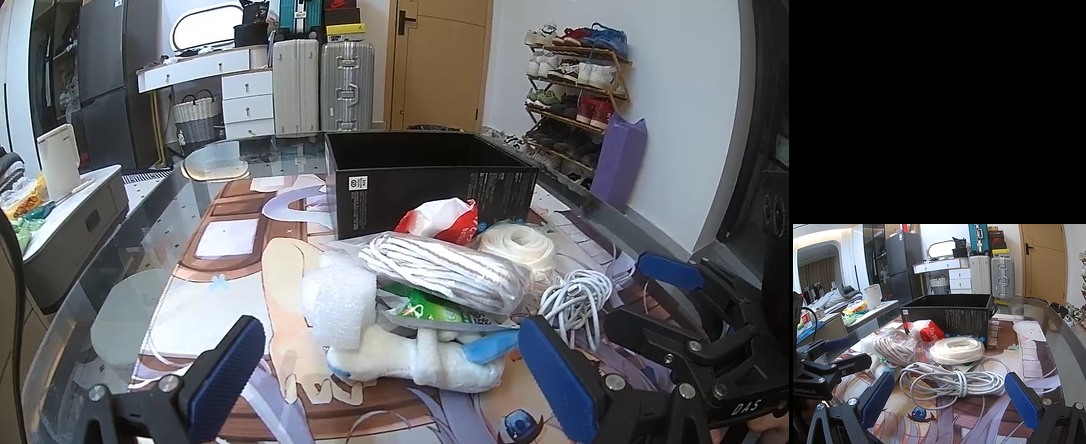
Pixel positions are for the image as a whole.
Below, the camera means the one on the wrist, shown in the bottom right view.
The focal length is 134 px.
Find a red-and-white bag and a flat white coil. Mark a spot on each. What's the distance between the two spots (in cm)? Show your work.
Red-and-white bag: at (928, 331), depth ≈ 21.6 cm
Flat white coil: at (956, 348), depth ≈ 18.6 cm
Difference across the image ≈ 5.1 cm
Depth difference = 21.6 − 18.6 = 3.0 cm
Distance = √(difference across the image² + depth difference²) = √(5.1² + 3.0²) = 5.9 cm
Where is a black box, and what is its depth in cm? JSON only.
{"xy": [950, 316], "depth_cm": 22.8}
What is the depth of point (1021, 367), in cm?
18.0
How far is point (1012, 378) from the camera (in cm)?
9.2
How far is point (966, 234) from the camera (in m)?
1.837
